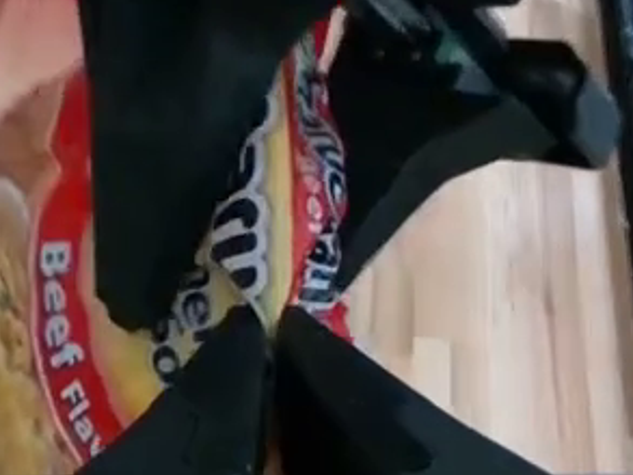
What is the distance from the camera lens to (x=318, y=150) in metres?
0.124

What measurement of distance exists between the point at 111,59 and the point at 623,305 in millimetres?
401

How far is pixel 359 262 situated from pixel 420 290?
0.228 m

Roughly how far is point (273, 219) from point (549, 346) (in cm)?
33.2

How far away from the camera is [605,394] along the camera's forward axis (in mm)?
419

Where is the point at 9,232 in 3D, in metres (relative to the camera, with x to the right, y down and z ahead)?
(-0.065, -0.001, 0.141)

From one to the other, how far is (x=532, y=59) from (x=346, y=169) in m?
0.056

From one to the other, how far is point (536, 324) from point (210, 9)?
1.117ft

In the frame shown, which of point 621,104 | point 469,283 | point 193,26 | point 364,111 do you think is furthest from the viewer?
point 621,104

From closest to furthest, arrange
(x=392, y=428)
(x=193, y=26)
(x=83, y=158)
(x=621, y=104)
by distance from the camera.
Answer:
(x=392, y=428)
(x=193, y=26)
(x=83, y=158)
(x=621, y=104)

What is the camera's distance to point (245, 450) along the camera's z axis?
0.208 ft

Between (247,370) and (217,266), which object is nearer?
(247,370)

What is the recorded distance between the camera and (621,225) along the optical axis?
47.5cm

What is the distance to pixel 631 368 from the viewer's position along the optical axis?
436 millimetres

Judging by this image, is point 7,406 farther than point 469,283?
No

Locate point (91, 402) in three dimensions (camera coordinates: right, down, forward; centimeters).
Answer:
(-4.1, 3.0, 12.5)

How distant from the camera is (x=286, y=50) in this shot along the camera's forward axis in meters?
0.115

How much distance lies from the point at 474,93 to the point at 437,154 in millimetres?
15

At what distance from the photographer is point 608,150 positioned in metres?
0.193

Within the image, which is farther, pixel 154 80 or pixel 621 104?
pixel 621 104

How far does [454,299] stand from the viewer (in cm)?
38.9

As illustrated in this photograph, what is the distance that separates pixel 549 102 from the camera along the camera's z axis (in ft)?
0.571

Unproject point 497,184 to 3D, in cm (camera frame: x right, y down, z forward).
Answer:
(10.5, -3.2, 43.5)
